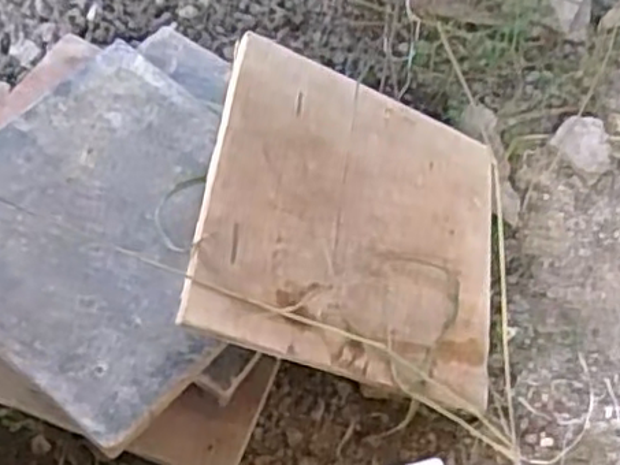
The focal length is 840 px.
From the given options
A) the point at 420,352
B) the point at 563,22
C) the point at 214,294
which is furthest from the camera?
the point at 563,22

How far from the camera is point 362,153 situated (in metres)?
0.665

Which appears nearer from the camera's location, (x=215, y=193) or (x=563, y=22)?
(x=215, y=193)

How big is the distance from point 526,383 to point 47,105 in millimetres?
439

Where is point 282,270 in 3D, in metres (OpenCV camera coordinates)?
(-0.019, 0.026, 0.594)

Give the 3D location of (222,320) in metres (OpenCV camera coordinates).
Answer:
(-0.058, 0.058, 0.560)

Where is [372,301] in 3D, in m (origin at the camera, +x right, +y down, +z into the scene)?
(0.047, 0.051, 0.622)

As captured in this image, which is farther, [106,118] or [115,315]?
[106,118]

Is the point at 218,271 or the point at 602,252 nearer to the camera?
the point at 218,271

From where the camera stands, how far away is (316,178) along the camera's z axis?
2.083 ft

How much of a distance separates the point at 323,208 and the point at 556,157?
0.258m

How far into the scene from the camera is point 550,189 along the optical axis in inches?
29.78

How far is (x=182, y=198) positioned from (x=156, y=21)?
230mm

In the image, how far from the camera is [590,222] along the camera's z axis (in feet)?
2.437

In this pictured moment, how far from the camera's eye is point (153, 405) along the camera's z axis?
0.575 meters

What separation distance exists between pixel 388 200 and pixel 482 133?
154 mm

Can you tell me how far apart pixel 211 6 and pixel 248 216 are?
0.315 metres

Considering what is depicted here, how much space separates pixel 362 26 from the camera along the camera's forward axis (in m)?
0.824

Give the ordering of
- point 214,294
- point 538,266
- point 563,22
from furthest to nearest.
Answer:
point 563,22, point 538,266, point 214,294

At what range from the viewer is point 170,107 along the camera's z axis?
2.251ft

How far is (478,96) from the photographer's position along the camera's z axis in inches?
31.02

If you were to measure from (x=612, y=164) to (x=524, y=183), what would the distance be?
8.4 centimetres

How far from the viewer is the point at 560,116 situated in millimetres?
787
